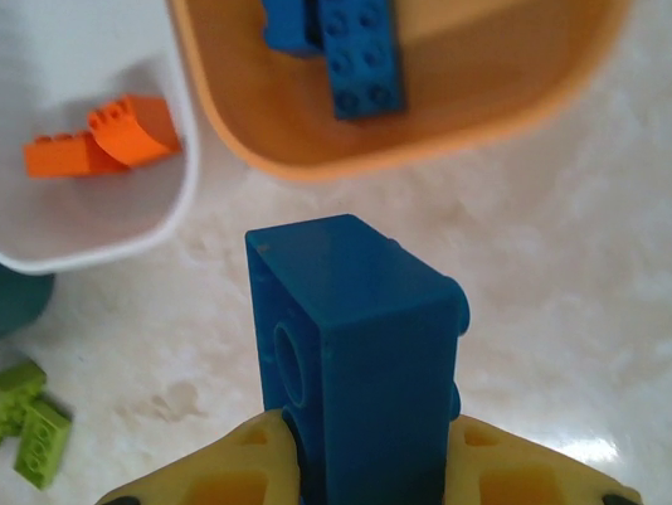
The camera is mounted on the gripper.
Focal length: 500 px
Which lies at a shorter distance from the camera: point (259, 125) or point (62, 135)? Point (259, 125)
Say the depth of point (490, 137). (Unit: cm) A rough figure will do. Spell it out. Seventeen centimetres
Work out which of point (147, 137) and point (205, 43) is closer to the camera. Point (205, 43)
